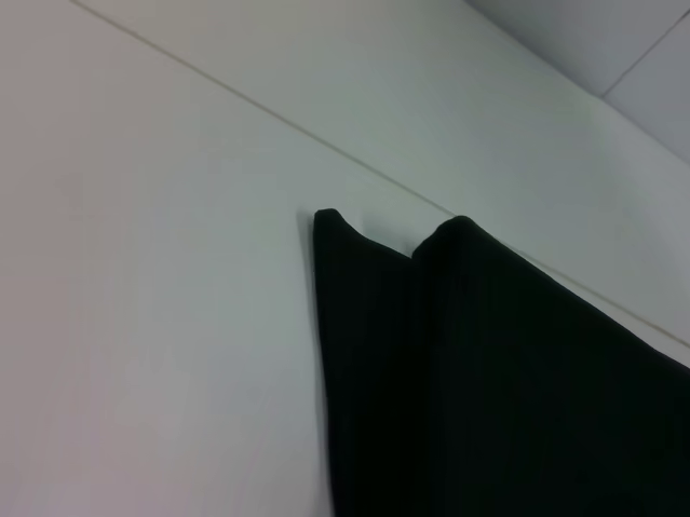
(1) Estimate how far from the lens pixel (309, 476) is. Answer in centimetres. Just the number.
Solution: 21.2
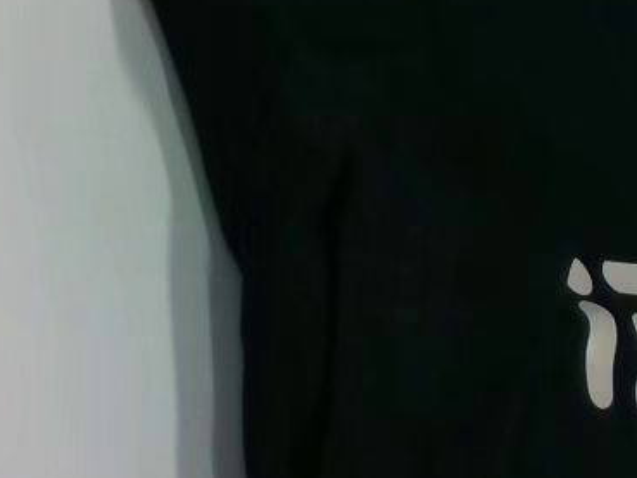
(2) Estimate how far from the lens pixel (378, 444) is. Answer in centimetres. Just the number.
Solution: 22.9
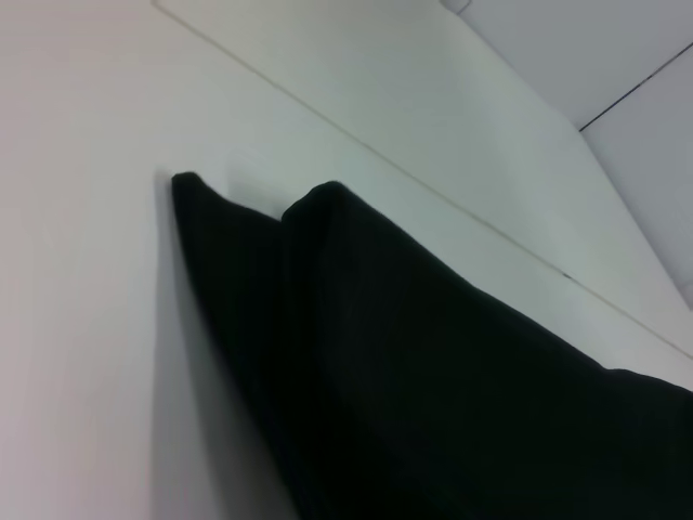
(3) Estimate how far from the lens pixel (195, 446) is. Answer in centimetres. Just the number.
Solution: 21.7
